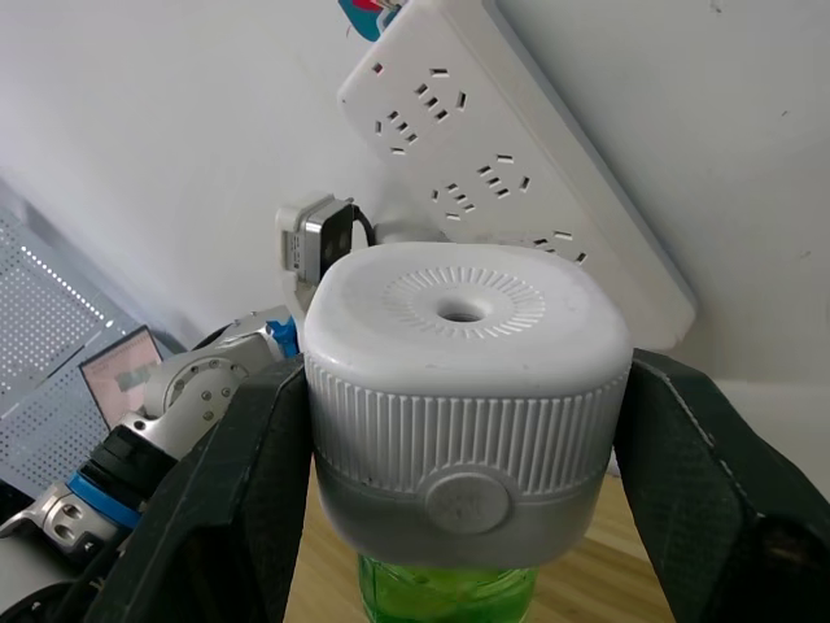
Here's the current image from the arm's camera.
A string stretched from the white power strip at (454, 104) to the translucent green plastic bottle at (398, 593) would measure 17.2 cm.
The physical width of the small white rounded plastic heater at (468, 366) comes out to 4.9 cm.
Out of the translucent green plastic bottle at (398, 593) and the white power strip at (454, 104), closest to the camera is the translucent green plastic bottle.
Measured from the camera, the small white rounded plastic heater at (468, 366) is 7.3 cm away.
